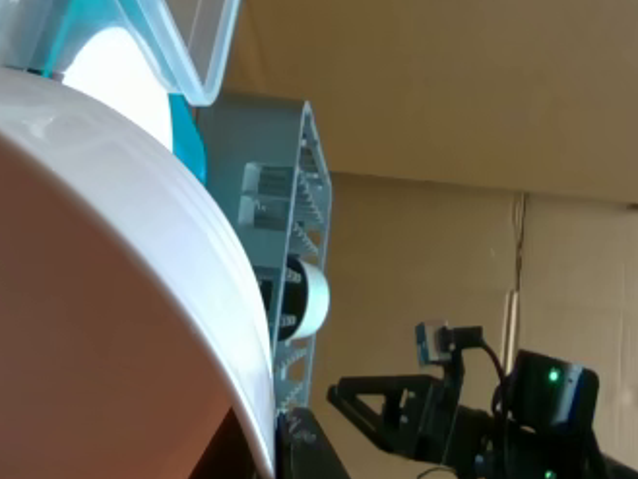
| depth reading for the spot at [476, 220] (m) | 1.26 |
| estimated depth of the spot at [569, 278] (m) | 1.23 |
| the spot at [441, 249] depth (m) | 1.25 |
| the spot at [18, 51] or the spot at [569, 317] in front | spot at [18, 51] |
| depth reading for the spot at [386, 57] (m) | 0.81 |
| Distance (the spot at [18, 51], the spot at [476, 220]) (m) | 1.08 |
